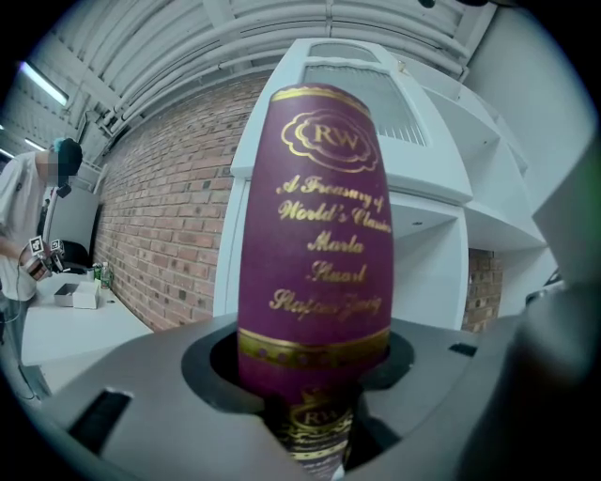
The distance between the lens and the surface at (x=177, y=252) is 49 centimetres.
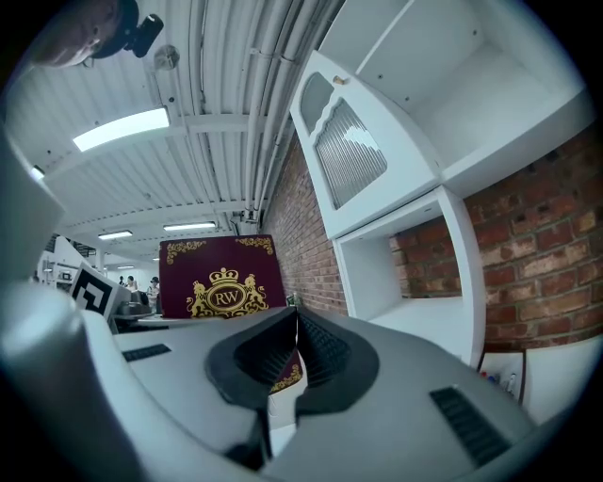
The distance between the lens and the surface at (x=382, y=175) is 22 centimetres.
